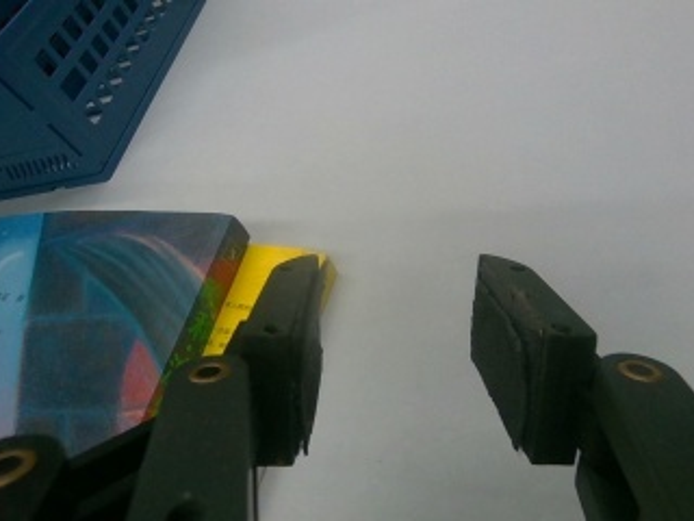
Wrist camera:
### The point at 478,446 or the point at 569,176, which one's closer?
The point at 478,446.

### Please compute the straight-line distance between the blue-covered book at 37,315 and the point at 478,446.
7.1 in.

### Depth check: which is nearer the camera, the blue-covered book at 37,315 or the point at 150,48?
The blue-covered book at 37,315.

